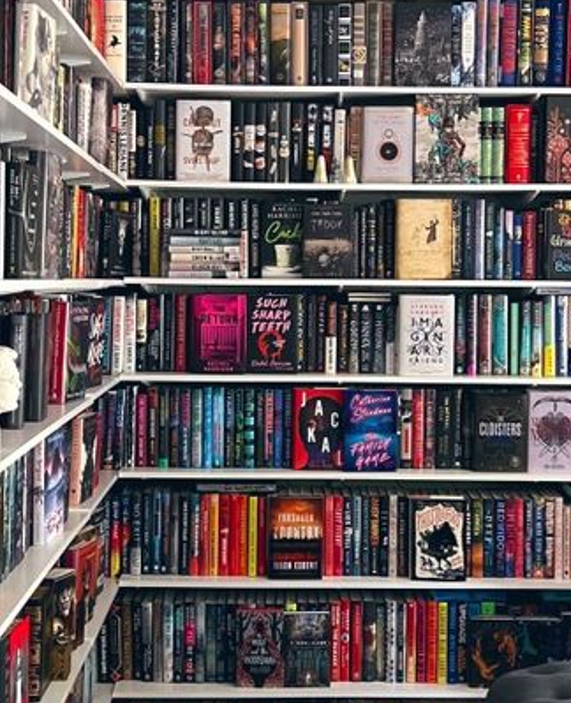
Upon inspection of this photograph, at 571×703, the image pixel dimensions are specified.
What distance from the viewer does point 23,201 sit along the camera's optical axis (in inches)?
86.1

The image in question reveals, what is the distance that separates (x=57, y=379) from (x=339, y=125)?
133 centimetres

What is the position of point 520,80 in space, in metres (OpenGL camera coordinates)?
(0.74, 0.85, -3.31)

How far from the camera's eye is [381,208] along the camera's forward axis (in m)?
3.42

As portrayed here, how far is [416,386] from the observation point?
3.45m

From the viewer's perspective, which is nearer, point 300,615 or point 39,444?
point 39,444

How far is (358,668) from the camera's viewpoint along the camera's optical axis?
3.44m

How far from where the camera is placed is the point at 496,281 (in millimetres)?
3354

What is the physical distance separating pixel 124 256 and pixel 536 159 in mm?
1353

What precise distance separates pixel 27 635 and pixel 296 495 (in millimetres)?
1271

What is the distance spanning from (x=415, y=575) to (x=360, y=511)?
262mm

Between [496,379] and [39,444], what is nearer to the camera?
[39,444]

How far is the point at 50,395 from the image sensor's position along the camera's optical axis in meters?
2.55

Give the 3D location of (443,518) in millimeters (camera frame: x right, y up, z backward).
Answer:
(497, -524, -3375)

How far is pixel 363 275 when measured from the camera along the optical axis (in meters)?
3.40

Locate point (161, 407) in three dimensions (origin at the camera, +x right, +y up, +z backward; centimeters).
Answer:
(-40, -18, -345)

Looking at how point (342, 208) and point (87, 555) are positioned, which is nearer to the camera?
point (87, 555)

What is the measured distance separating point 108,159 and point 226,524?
120cm

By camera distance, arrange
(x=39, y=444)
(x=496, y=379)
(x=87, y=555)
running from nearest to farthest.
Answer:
(x=39, y=444) → (x=87, y=555) → (x=496, y=379)

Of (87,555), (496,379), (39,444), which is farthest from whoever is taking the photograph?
(496,379)

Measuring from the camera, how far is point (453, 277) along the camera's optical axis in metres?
3.38

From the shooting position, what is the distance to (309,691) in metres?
3.39

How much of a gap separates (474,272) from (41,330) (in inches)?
60.1
